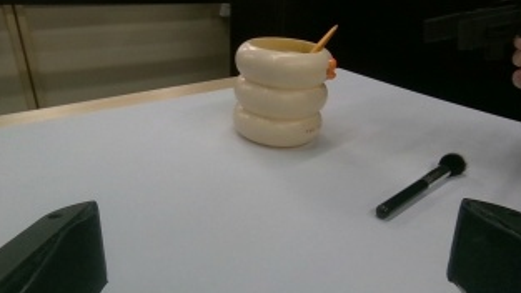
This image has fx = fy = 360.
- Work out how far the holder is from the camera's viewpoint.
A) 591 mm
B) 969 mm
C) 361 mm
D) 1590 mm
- C)
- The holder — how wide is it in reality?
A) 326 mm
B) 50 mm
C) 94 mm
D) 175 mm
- C)
